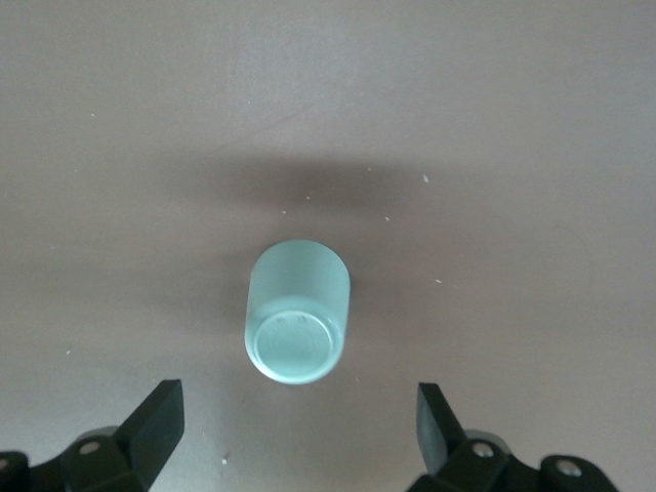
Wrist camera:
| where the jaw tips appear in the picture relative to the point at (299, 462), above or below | above |
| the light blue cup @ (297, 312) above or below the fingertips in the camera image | above |
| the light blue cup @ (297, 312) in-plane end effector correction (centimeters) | left by 0.7; up by 1.8 |
